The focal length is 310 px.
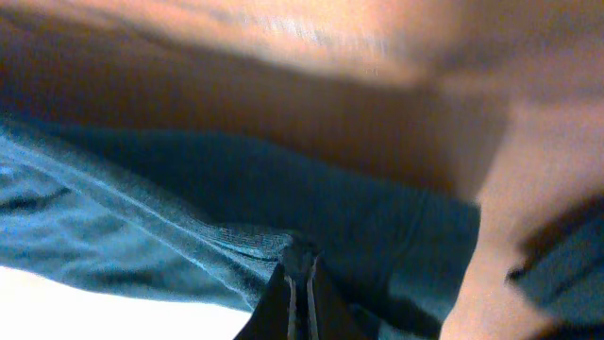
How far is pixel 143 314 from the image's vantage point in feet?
0.81

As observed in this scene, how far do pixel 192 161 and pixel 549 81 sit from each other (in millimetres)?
169

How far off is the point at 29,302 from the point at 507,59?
0.42m

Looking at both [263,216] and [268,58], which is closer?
[268,58]

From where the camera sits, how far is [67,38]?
169mm

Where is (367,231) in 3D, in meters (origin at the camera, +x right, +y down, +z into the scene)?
(0.034, 0.031, 0.153)

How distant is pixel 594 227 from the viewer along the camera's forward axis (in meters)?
0.12

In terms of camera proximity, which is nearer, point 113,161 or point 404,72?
point 404,72

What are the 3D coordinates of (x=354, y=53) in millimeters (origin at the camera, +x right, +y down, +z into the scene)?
(24, -51, 135)

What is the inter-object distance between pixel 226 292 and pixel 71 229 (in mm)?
128

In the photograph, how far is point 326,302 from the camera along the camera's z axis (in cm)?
6.7

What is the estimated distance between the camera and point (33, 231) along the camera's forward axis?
236 mm

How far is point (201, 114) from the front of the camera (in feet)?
0.55

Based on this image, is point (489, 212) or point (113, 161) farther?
point (113, 161)

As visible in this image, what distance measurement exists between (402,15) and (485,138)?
64 mm

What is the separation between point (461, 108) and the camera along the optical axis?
0.13m

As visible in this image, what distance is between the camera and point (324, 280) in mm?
79
